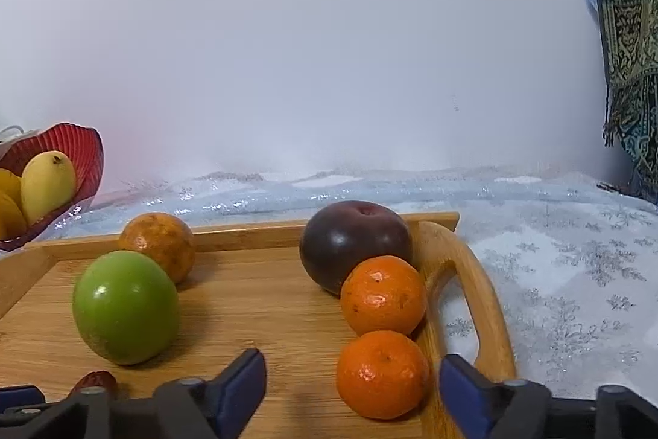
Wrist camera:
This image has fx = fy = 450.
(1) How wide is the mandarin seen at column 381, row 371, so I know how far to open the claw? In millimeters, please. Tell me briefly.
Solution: In reality, the mandarin seen at column 381, row 371 is 37 millimeters wide.
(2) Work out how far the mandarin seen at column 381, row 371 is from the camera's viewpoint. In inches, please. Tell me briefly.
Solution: In camera coordinates, the mandarin seen at column 381, row 371 has a depth of 6.5 inches.
